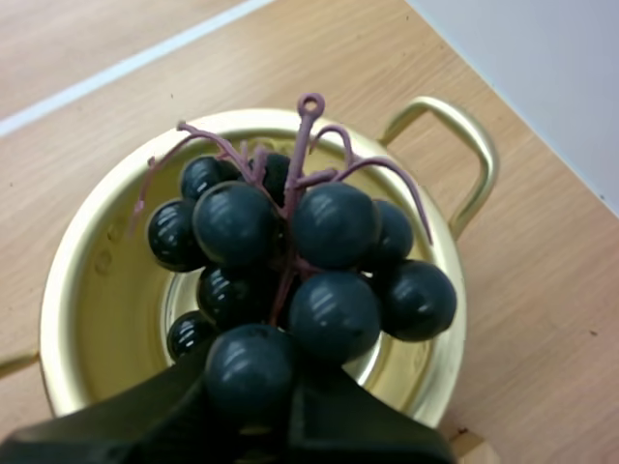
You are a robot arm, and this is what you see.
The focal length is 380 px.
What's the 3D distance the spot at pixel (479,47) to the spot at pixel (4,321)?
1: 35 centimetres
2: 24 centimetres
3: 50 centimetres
1: 35 centimetres

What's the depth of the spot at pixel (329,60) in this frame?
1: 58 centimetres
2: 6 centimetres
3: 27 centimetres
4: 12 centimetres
3: 27 centimetres

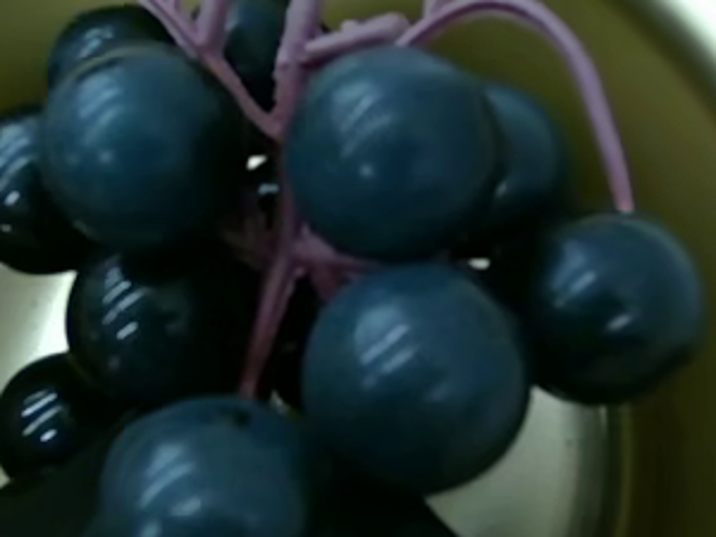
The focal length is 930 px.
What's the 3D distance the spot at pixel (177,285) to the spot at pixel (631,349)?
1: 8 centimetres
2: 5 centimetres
2: 5 centimetres

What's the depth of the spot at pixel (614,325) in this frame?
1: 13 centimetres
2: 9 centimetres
2: 9 centimetres

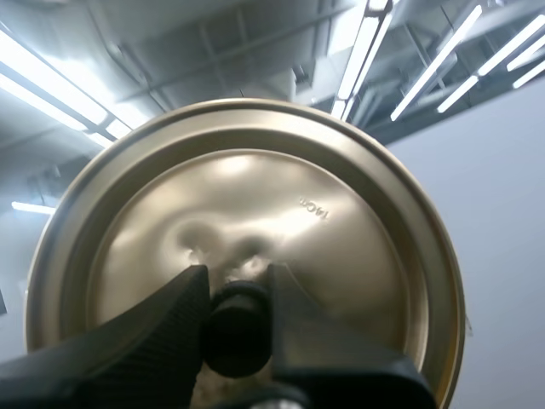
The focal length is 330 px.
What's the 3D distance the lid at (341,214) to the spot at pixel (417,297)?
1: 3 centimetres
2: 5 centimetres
2: 5 centimetres

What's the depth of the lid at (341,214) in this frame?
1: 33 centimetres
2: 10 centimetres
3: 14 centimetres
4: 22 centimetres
3: 14 centimetres

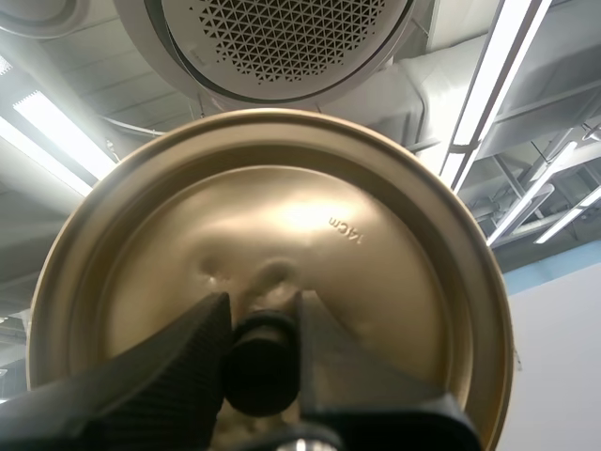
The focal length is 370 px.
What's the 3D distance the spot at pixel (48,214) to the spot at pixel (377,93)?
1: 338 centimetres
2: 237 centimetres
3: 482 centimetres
2: 237 centimetres

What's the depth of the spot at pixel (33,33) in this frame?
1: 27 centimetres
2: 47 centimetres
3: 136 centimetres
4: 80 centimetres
3: 136 centimetres

